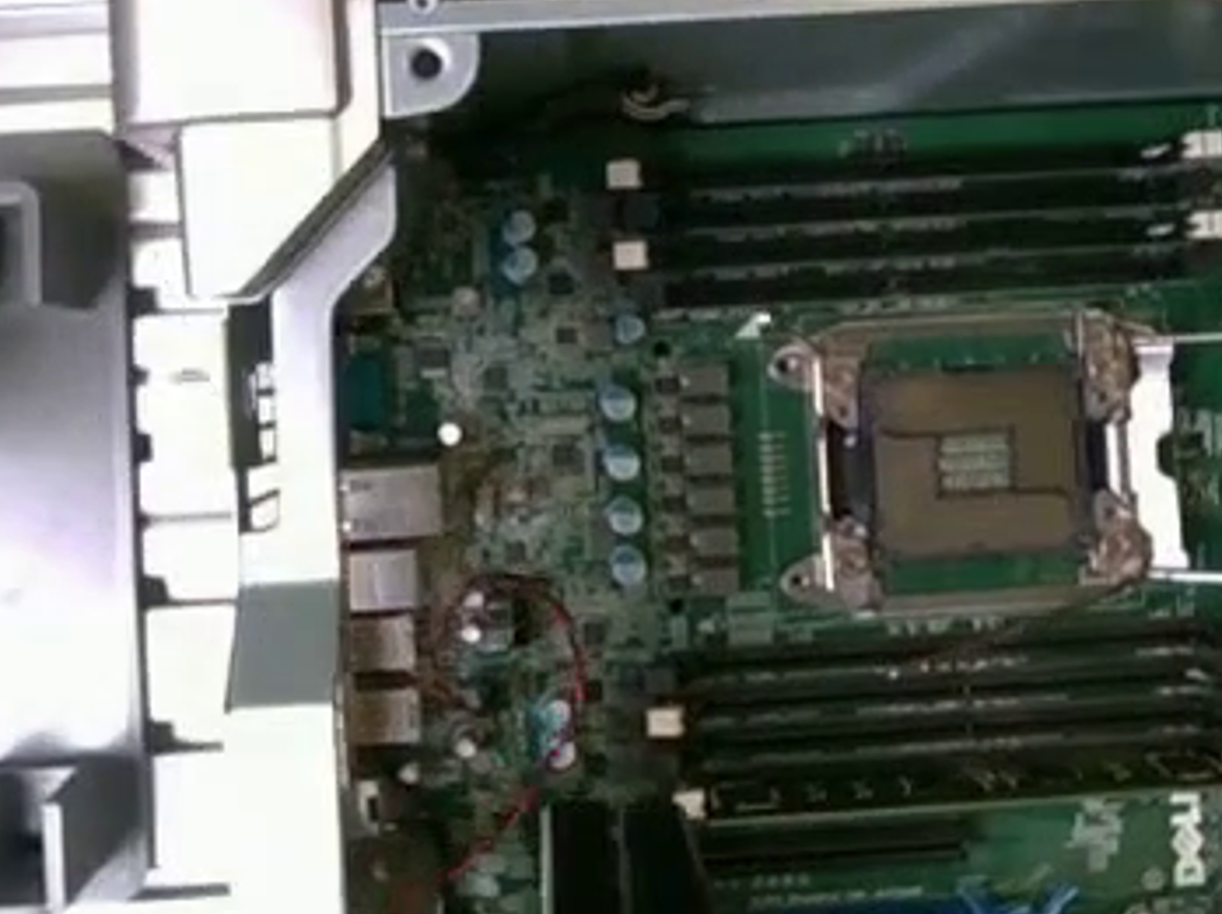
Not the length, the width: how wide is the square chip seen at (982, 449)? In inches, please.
2
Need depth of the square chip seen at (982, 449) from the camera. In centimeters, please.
36
